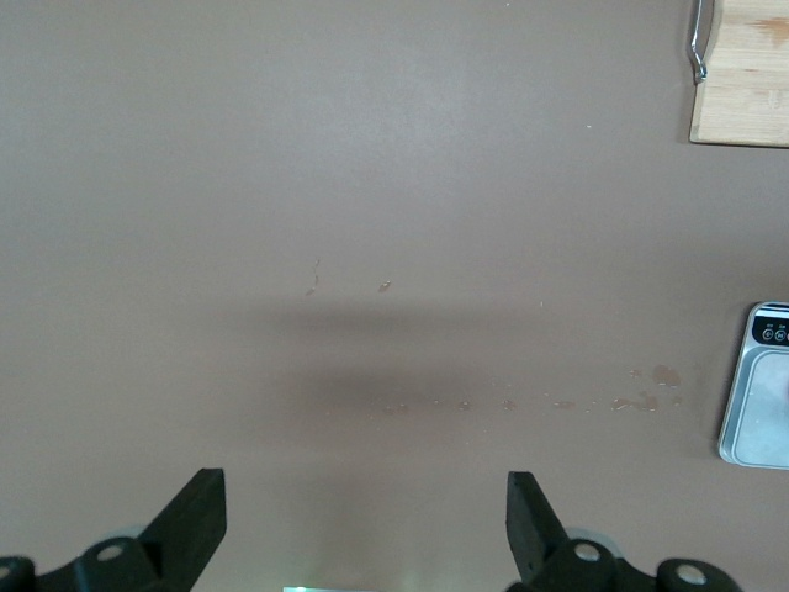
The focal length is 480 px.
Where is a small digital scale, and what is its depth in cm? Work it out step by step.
Pixel: (755, 432)
Edges: (753, 308), (753, 465)
Span in pixels = 465 − 308 = 157 px
Physical span ≈ 18.7 cm
Depth = focal length × physical span / span in pixels = 480 × 18.7 / 157 = 57.2 cm
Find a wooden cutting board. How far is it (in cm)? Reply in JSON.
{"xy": [741, 107], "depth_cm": 50.6}
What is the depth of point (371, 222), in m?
0.54
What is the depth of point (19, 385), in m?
0.58
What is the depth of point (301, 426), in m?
0.59
